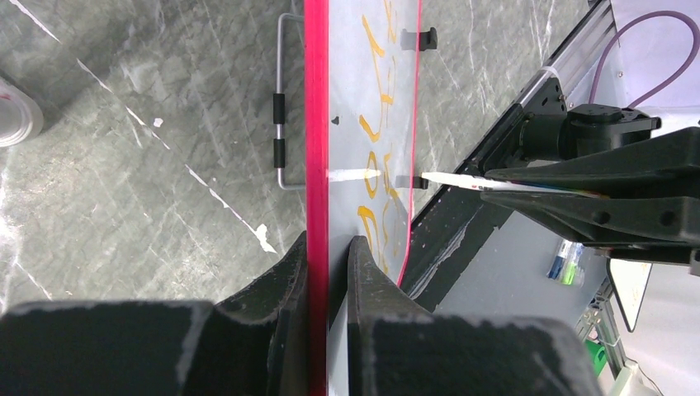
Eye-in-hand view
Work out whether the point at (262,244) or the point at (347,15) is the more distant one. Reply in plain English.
Farther: the point at (262,244)
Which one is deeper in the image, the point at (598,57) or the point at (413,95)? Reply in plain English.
Looks like the point at (598,57).
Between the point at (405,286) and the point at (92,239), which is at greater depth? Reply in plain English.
Farther: the point at (405,286)
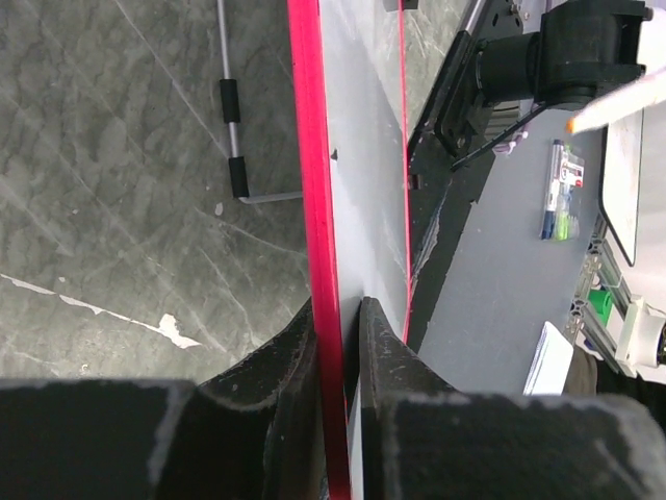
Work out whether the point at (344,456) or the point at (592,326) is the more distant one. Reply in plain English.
Farther: the point at (592,326)
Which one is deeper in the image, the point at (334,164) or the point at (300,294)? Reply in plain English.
Looks like the point at (300,294).
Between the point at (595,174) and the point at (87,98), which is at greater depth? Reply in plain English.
Farther: the point at (595,174)
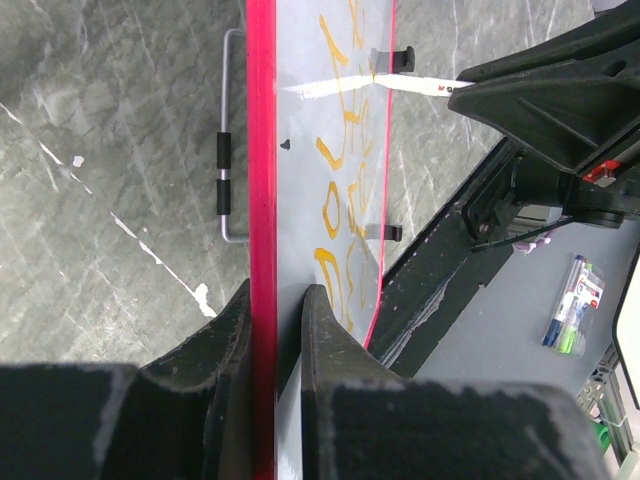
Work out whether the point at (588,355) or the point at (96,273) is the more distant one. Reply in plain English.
Farther: the point at (588,355)
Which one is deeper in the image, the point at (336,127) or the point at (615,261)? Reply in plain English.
Looks like the point at (615,261).
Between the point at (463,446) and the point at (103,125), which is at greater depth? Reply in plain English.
Farther: the point at (103,125)
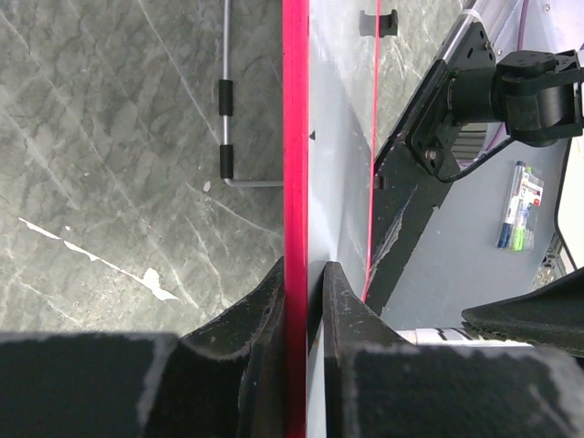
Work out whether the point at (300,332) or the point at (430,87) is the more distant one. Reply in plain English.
Farther: the point at (430,87)
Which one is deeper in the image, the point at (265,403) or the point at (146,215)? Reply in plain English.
Looks like the point at (146,215).
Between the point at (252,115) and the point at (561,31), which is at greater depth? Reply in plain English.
Farther: the point at (561,31)
